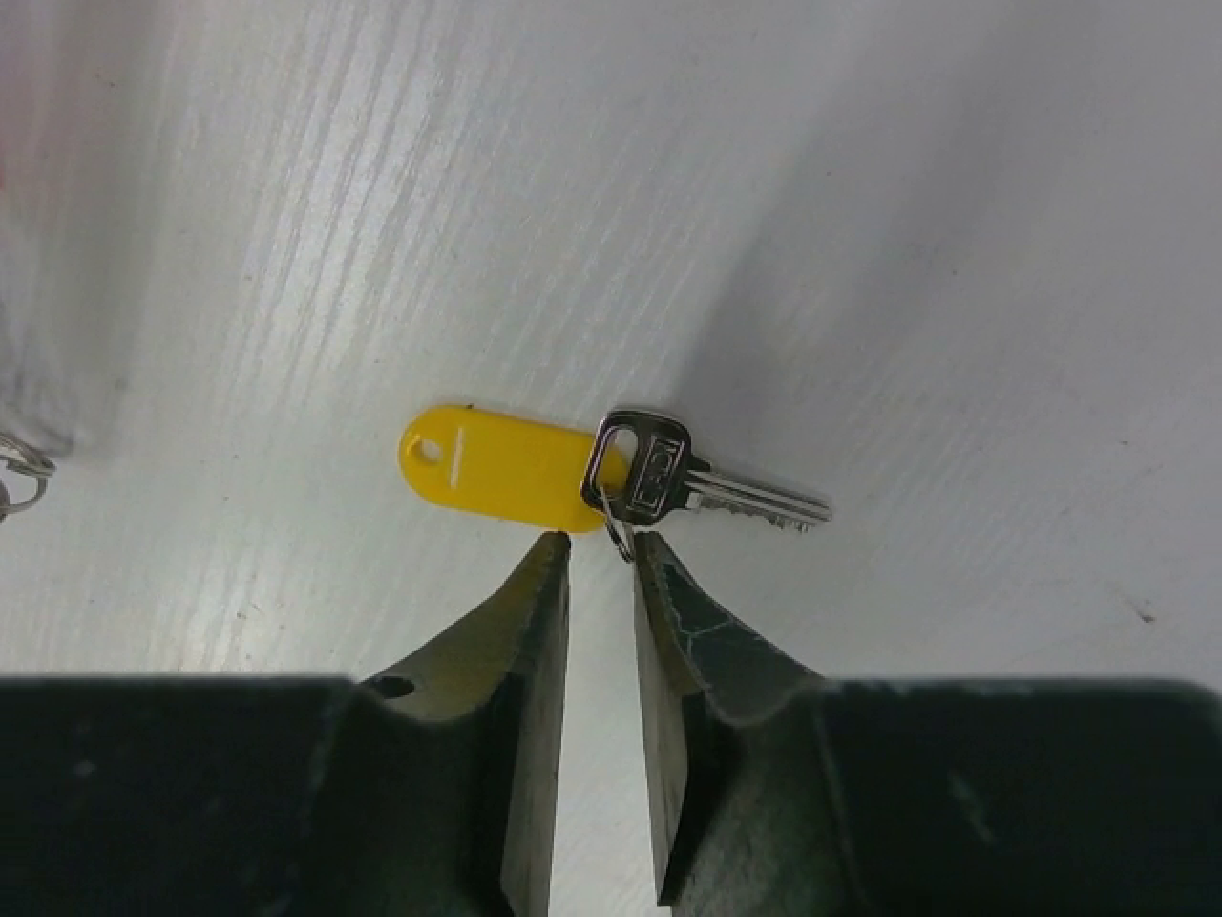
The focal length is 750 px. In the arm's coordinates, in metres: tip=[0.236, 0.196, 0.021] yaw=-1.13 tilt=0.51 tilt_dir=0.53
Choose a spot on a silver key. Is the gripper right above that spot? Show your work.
Silver key: at (669, 478)
Going straight down, the gripper lands at: (605, 520)
Offset right in the image ≈ 0.014 m
Offset up in the image ≈ 0.010 m
Image right, in the arm's axes = (cos(yaw), sin(yaw)) = (cos(-1.13), sin(-1.13)) = (0.427, -0.904)
Image up, in the arm's axes = (-sin(yaw), cos(yaw)) = (0.904, 0.427)
Move = offset right × image right + offset up × image up = 0.014 × (0.427, -0.904) + 0.010 × (0.904, 0.427) = (0.015, -0.008) m
Goal = tip + move = (0.236, 0.196) + (0.015, -0.008) = (0.251, 0.188) m
Length of the move = √(0.015² + (-0.008)²) = 0.017 m
Lined up (within 0.02 m)? 0.017 < 0.02, so yes
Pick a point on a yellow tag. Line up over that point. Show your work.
Yellow tag: at (503, 467)
Going straight down, the gripper lands at: (605, 520)
Offset right in the image ≈ -0.021 m
Offset up in the image ≈ 0.011 m
Image right, in the arm's axes = (cos(yaw), sin(yaw)) = (cos(-1.13), sin(-1.13)) = (0.427, -0.904)
Image up, in the arm's axes = (-sin(yaw), cos(yaw)) = (0.904, 0.427)
Move = offset right × image right + offset up × image up = -0.021 × (0.427, -0.904) + 0.011 × (0.904, 0.427) = (0.001, 0.024) m
Goal = tip + move = (0.236, 0.196) + (0.001, 0.024) = (0.237, 0.220) m
Length of the move = √(0.001² + 0.024²) = 0.024 m
Already lined up (within 0.02 m)? 0.024 ≥ 0.02, so no
